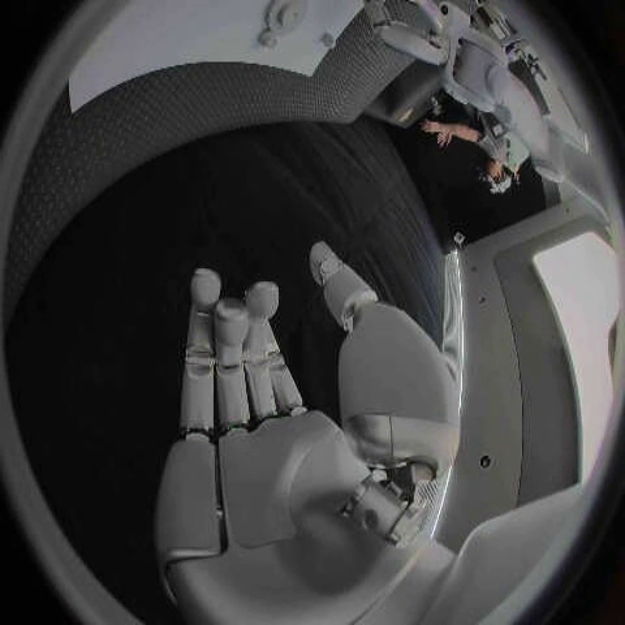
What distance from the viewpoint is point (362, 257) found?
40.76 inches

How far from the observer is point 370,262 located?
1.09 m

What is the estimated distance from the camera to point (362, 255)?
3.400ft

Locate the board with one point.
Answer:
[195, 46]
